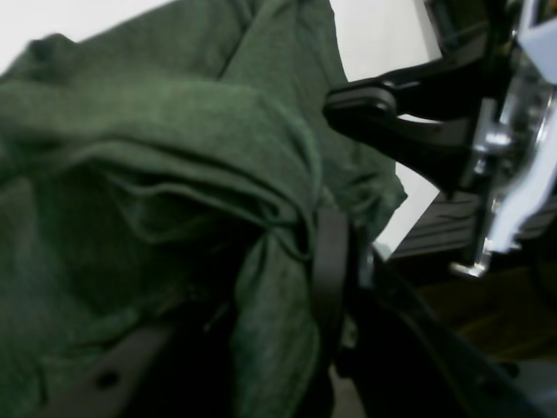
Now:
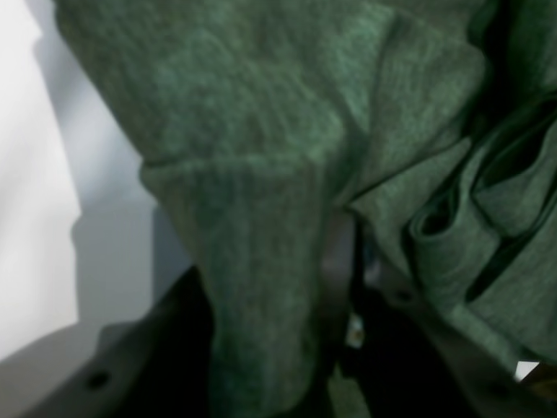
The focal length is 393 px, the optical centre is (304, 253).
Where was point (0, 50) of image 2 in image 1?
out of view
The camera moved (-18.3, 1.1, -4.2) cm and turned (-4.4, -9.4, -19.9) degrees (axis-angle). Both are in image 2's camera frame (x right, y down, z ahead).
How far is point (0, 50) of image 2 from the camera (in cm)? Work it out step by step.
In image 1: out of view, so can't triangulate
Estimated depth ≈ 8.9 cm
